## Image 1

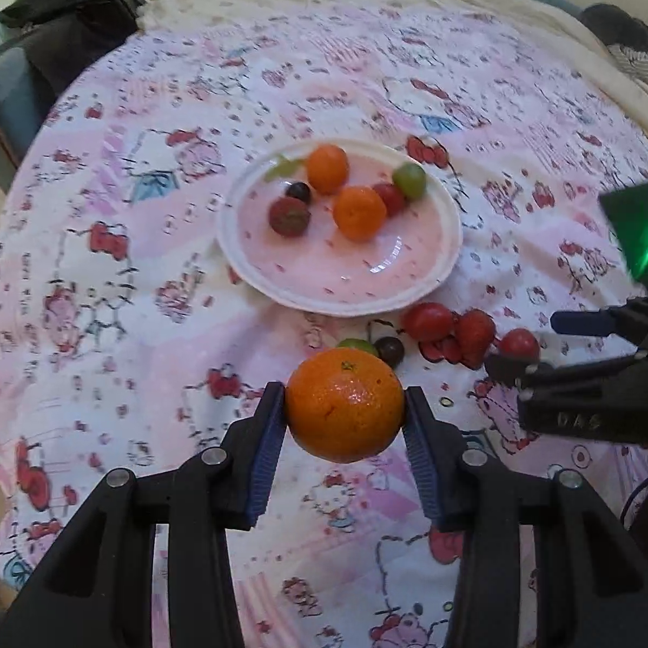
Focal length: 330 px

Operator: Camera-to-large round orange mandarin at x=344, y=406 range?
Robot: I'd say 0.10 m.
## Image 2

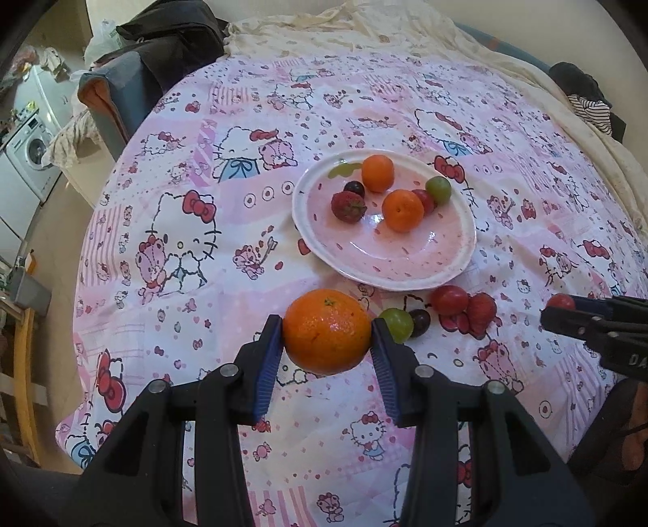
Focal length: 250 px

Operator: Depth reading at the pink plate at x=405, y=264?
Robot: The depth is 0.24 m.
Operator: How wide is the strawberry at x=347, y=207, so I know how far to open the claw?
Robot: Best guess: 0.04 m.
